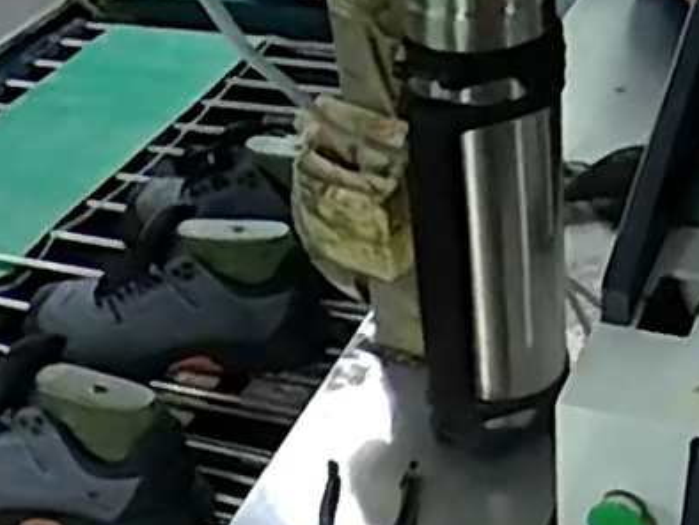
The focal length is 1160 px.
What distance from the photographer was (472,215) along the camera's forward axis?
2.764 feet

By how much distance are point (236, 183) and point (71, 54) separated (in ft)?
2.89

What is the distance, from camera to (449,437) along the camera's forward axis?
3.142 ft

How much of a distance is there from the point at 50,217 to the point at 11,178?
18.2 centimetres

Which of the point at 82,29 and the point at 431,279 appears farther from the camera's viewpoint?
the point at 82,29

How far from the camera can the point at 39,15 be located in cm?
206.4

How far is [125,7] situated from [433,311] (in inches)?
56.17

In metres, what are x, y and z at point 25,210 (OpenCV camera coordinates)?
(-0.411, -0.066, 1.501)

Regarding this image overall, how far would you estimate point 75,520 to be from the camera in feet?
3.11

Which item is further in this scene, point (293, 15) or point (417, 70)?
point (293, 15)

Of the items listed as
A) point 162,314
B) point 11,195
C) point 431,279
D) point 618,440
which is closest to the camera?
point 618,440

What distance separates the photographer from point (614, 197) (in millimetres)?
1262

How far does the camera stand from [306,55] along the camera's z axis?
75.69 inches

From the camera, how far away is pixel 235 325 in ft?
3.67

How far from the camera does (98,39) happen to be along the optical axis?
6.690 feet

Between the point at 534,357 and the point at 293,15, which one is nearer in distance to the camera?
the point at 534,357

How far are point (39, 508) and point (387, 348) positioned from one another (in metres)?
0.34

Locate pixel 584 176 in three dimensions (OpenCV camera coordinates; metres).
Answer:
(0.257, -0.094, 1.257)

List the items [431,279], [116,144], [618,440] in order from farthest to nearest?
[116,144]
[431,279]
[618,440]

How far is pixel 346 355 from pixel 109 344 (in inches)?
9.74

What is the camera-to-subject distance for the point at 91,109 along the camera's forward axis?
1.85 m

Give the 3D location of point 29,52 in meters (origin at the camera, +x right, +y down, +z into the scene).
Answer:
(-0.536, -0.352, 1.994)

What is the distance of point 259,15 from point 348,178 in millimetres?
1082
